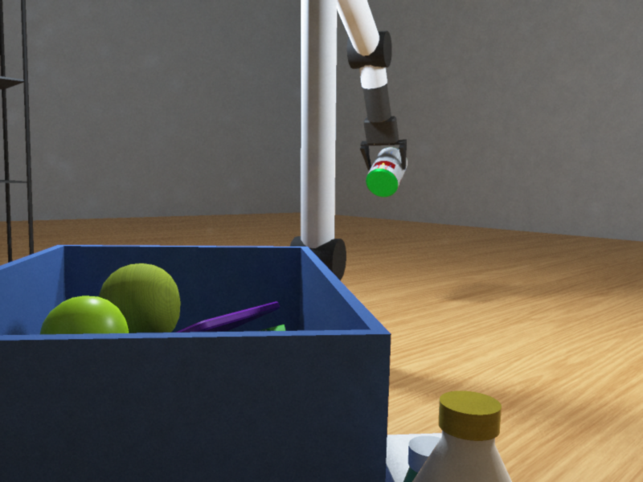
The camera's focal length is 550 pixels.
Prompt: Which of pixel (150,419) and the can @ (386,173) is at the greater distance from the camera? Reply in plain English.
Response: The can @ (386,173).

Prompt: Which of pixel (449,258) and pixel (321,91) is at the greater distance from the camera? Reply in plain English.
Response: Pixel (449,258).

Prompt: Which of pixel (275,262) and pixel (269,336) is at the greater distance from the camera? Reply in plain English.
Response: Pixel (275,262).

Prompt: Which of pixel (308,122) and pixel (255,467) is at the greater distance from the camera? Reply in plain English.
Response: Pixel (308,122).

